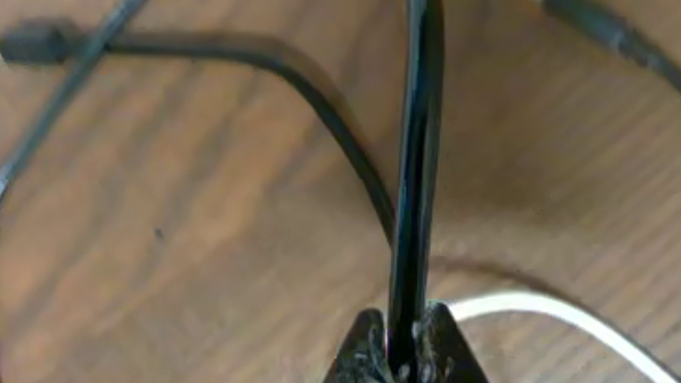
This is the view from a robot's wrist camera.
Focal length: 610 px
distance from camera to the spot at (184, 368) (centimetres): 18.6
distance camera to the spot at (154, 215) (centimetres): 19.1
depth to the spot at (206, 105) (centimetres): 18.8
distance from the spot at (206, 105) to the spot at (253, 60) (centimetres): 2.0
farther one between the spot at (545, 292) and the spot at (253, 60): spot at (253, 60)
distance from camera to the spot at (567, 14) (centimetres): 15.5
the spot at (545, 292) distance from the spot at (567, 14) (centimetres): 7.4
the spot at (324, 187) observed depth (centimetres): 17.6
